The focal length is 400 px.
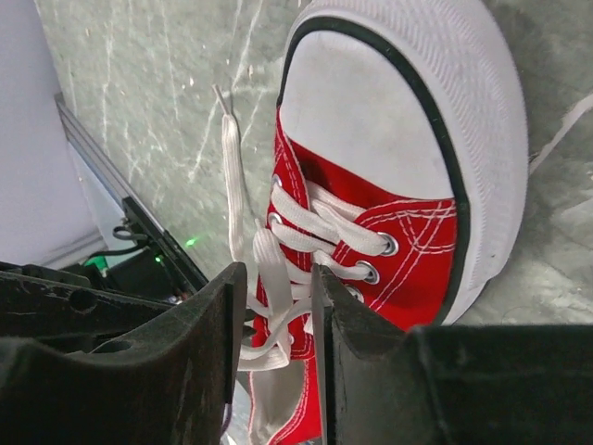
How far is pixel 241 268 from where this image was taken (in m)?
0.14

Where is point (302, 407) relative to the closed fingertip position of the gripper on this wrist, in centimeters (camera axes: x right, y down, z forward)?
(1.0, 7.7, 5.7)

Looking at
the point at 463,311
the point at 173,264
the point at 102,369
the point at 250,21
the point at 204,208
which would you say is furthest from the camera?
the point at 173,264

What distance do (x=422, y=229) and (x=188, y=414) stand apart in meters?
0.08

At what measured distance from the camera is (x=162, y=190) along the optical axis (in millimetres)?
393

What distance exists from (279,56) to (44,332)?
5.75 inches

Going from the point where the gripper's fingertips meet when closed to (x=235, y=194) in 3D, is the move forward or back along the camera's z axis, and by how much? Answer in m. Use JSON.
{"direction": "forward", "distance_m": 0.125}

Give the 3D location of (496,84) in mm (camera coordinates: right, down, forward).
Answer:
(45, -31, 90)

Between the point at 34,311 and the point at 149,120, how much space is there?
24.8cm

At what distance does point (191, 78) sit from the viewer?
0.838ft

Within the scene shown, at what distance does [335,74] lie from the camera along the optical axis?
0.11 meters

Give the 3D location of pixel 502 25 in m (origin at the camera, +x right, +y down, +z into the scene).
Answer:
(0.058, -0.056, 0.113)

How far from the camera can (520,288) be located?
5.77 inches

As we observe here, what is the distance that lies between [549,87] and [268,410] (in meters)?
0.20

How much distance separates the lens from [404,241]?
0.12 m

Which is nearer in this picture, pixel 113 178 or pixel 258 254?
pixel 258 254

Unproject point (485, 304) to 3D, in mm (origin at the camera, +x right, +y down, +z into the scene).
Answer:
(76, 33, 161)

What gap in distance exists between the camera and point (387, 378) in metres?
0.04

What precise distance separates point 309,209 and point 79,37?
35.8 centimetres

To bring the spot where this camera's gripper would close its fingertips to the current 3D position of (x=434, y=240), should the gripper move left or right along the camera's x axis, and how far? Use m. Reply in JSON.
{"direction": "right", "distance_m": 0.047}

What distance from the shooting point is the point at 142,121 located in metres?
0.35

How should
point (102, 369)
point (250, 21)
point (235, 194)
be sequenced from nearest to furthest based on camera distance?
point (102, 369)
point (250, 21)
point (235, 194)

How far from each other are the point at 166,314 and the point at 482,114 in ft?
0.28

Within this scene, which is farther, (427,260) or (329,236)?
(329,236)

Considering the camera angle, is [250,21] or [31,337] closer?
[31,337]

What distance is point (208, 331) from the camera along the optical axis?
0.280 ft

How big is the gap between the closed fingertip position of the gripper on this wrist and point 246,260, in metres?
0.17
